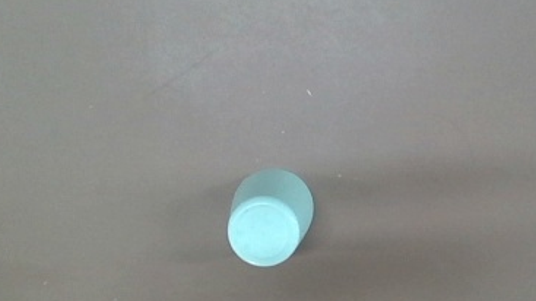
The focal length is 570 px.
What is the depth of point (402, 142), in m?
0.510
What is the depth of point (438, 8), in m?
0.493
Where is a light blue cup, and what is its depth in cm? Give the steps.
Pixel: (272, 203)
Edges: (234, 200), (304, 235)
Span in the image = sqrt((304 - 234)^2 + (235 - 200)^2) = 78 px
Real span: about 6.0 cm
Depth = focal length * real span / span in the image = 570 * 6.0 / 78 = 43.8 cm
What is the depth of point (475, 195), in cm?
51.5
